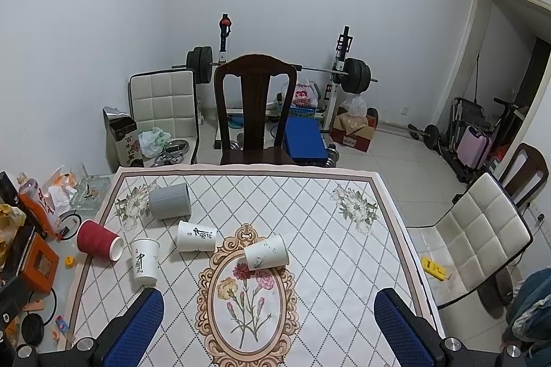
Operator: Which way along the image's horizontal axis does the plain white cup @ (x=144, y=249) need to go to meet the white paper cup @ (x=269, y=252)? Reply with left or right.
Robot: Right.
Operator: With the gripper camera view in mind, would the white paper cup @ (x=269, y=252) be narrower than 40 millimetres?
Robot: No.
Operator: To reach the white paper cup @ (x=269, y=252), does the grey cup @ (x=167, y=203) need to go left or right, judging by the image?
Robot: Right.
